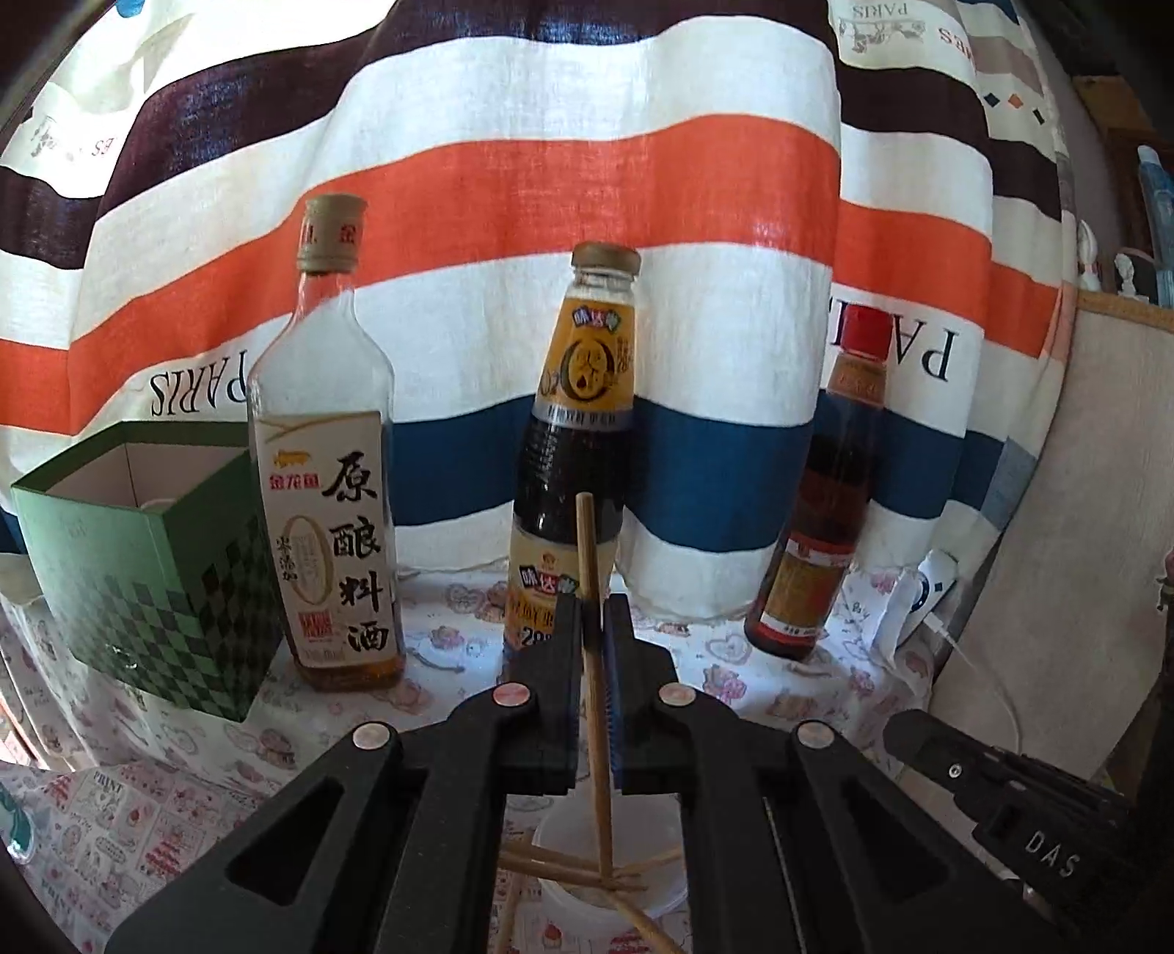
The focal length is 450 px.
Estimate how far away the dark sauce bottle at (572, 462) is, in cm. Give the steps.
Real size ~ 5.6 cm
Edge pixels: (520, 456), (629, 470)
Size in pixels = sqrt((629 - 520)**2 + (470 - 456)**2) = 110 px
Distance from the camera = focal length * real size / size in pixels = 450 * 5.6 / 110 = 22.9 cm
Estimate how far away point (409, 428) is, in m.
0.226
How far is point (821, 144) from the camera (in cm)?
13.8
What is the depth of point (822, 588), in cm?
27.8
